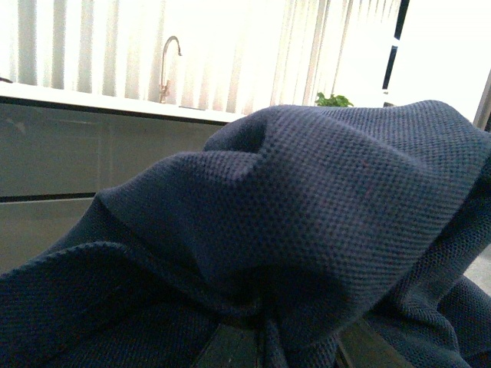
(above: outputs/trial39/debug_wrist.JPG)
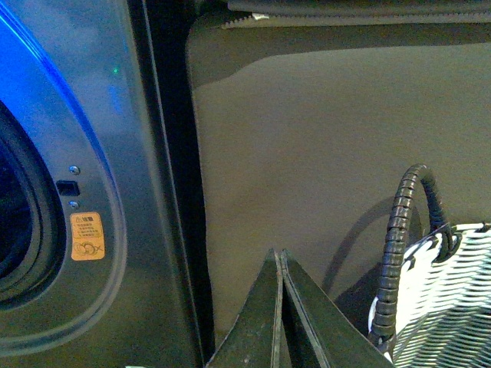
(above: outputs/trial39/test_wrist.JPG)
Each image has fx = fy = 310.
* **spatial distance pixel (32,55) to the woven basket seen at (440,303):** 45.0 cm.
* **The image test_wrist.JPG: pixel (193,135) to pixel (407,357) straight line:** 41.0 cm.
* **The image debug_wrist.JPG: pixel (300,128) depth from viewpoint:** 6.3 cm.
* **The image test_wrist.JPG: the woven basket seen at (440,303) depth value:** 34.0 cm.
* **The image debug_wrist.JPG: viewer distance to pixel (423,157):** 6.5 cm.
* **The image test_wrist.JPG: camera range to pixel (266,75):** 23.1 cm.
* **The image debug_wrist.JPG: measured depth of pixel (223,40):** 172.4 cm.
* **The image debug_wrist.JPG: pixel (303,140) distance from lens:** 6.2 cm.
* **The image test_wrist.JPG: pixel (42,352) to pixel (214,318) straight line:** 23.5 cm.
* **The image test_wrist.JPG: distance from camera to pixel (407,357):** 41.4 cm.
